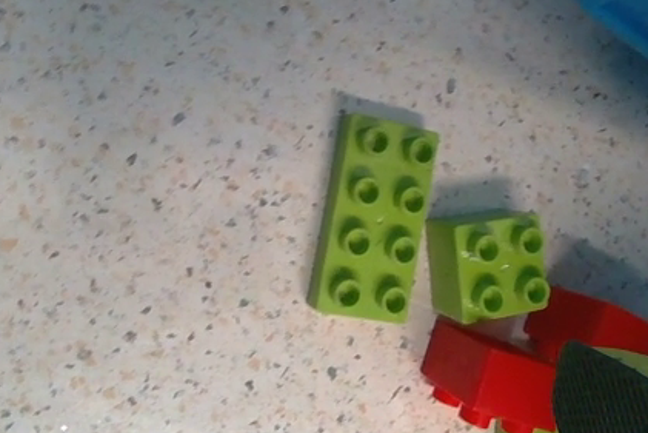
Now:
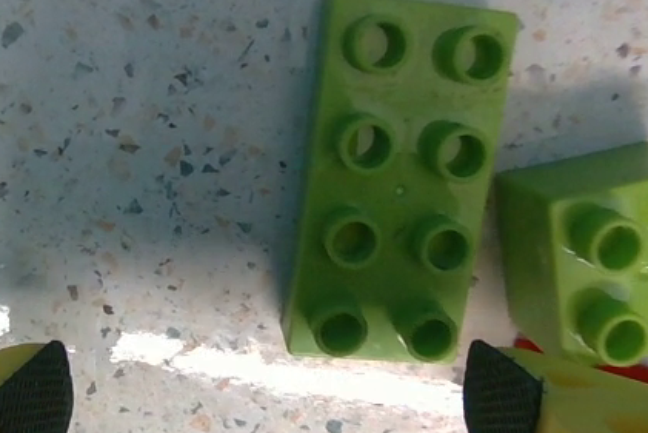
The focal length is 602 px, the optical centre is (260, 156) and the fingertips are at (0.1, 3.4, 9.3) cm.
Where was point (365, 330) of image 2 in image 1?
[361, 295]
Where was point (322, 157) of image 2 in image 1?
[344, 195]
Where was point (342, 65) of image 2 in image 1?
[355, 148]
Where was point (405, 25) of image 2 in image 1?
[387, 132]
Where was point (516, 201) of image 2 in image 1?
[437, 230]
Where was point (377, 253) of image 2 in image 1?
[370, 250]
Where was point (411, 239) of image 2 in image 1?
[387, 244]
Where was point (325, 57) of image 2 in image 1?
[346, 144]
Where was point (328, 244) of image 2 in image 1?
[345, 243]
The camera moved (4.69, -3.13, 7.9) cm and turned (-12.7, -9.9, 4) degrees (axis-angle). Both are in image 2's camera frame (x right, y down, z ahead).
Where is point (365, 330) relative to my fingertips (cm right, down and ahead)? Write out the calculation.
Match in image 1: (361, 295)
Lens distortion: small
With the camera's turn undone = (361, 295) rotated by (12.7, 9.9, -4) degrees = (474, 151)
Disparity in y = 151 - 330 = -179 px
Pixels from centre = 151 - 156 = -5 px
Depth = (focal length · move down - pixels from centre · move ahead) / disparity = (602 · (-3.13) - (-5) · 7.9) / (-179) = (-1884.26 - (-39.5)) / (-179) = -1844.76 / (-179) = 10.3 cm
Right of the camera = (x - centre x) · depth / focal length = (365 - 260) · 10.3 / 602 = 1.8 cm
Down from the camera = (y - centre y) · depth / focal length = (330 - 156) · 10.3 / 602 = 3.0 cm
From the fingertips = (right, down, depth) - fingertips = (1.8, 3.0, 10.3) - (0.1, 3.4, 9.3) = (1.7, -0.4, 1.0) cm
Between the fingers? maybe
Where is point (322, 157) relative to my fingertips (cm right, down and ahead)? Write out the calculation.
Match in image 1: (344, 195)
Lens distortion: small
With the camera's turn undone = (344, 195) rotated by (12.7, 9.9, -4) degrees = (454, 49)
Disparity in x = 454 - 322 = 132 px
Pixels from centre = 454 - 260 = 194 px
Depth = (focal length · move right - pixels from centre · move ahead) / disparity = (602 · 4.69 - 194 · 7.9) / 132 = (2823.38 - 1532.6) / 132 = 1290.78 / 132 = 9.8 cm
Right of the camera = (x - centre x) · depth / focal length = (322 - 260) · 9.8 / 602 = 1.0 cm
Down from the camera = (y - centre y) · depth / focal length = (157 - 156) · 9.8 / 602 = 0.0 cm
From the fingertips = (right, down, depth) - fingertips = (1.0, 0.0, 9.8) - (0.1, 3.4, 9.3) = (0.9, -3.4, 0.5) cm
Between the fingers? no
